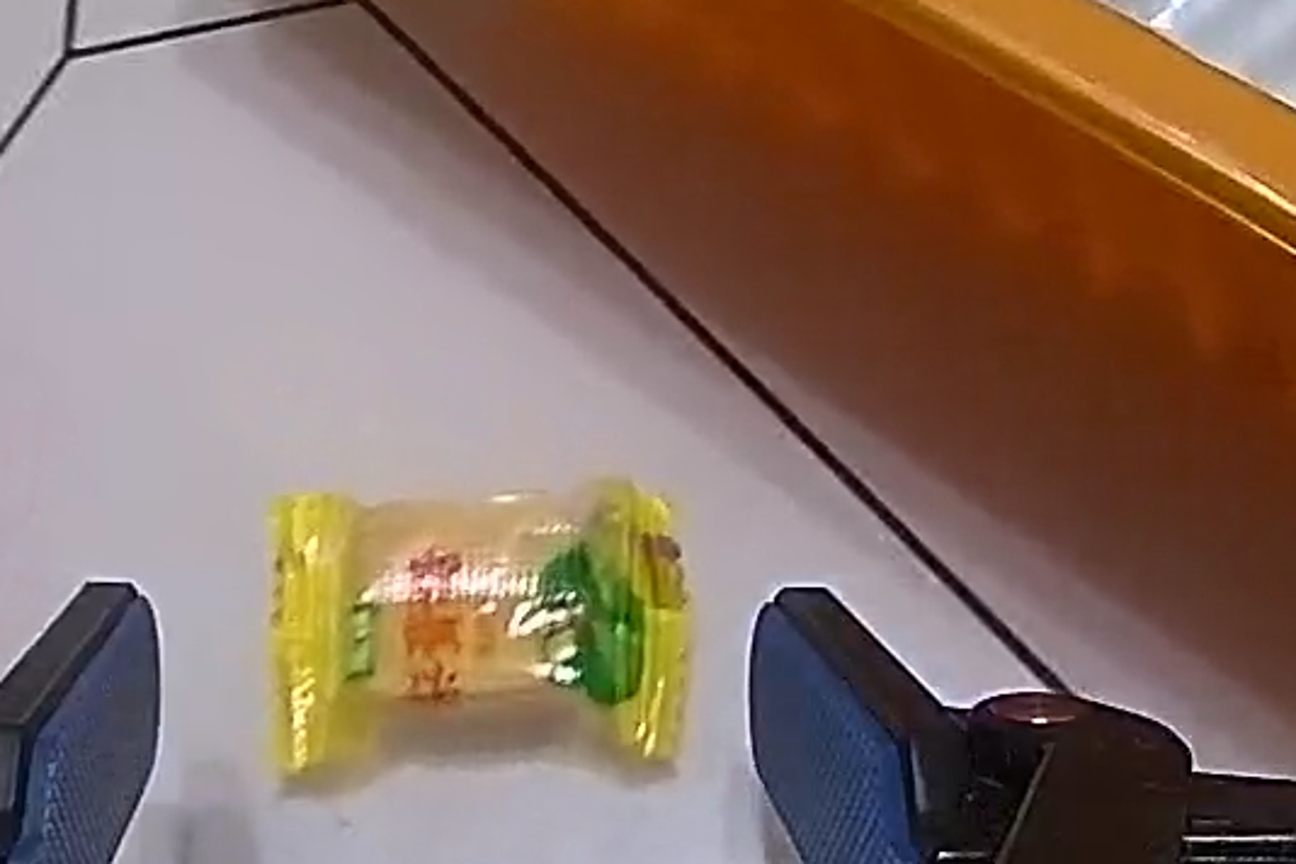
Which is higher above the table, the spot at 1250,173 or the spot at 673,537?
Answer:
The spot at 1250,173.
